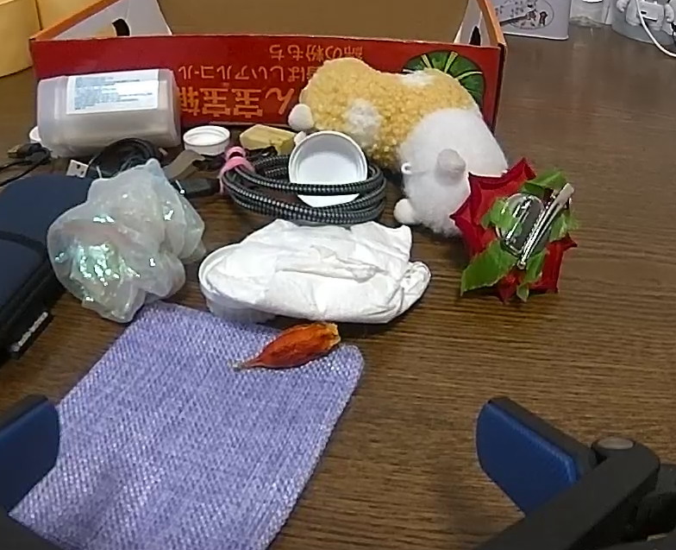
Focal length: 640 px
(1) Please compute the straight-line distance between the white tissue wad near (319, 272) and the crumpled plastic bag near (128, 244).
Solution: 7.7 cm.
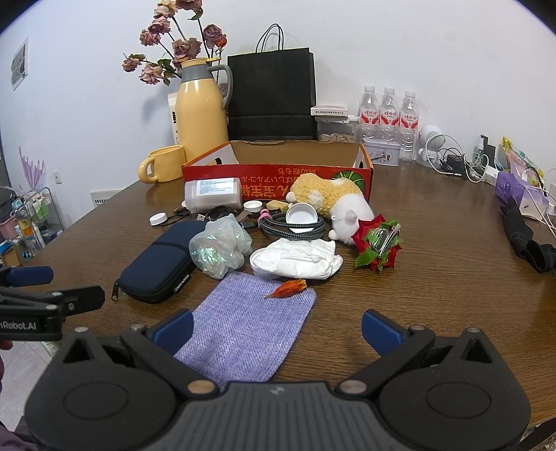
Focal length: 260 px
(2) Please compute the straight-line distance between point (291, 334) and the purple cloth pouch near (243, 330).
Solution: 4.1 cm.
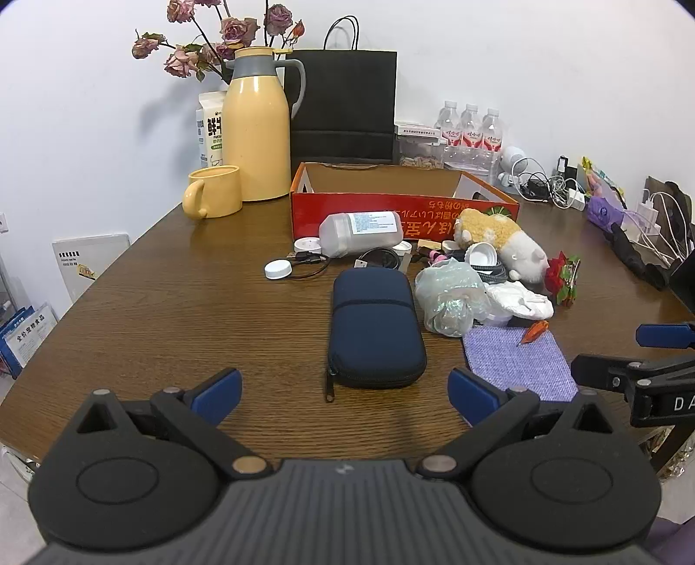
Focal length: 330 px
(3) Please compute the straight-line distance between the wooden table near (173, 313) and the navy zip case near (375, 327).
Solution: 20.0 cm.
